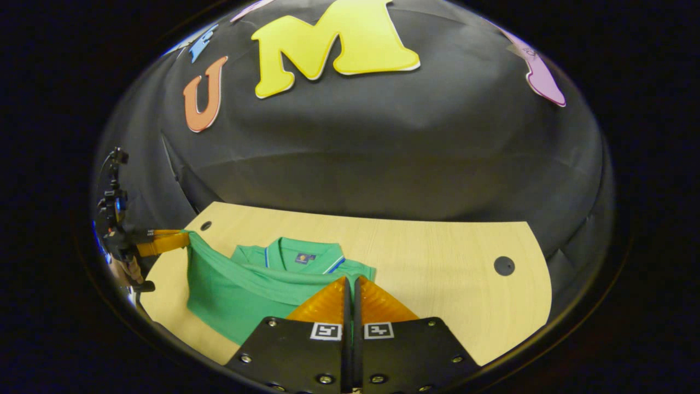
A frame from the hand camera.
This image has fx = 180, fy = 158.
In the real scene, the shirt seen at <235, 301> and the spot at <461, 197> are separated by 51.3 cm, point to point.
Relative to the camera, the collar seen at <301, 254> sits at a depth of 33.9 cm.
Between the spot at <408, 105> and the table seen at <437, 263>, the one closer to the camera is the spot at <408, 105>.
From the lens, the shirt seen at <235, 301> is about 22.5 cm away.
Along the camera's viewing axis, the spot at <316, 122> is 30.4 cm out.
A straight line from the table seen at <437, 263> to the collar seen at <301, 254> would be 27.2 cm long.
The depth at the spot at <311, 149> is 34.8 cm.
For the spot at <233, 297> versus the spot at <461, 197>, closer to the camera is the spot at <233, 297>.
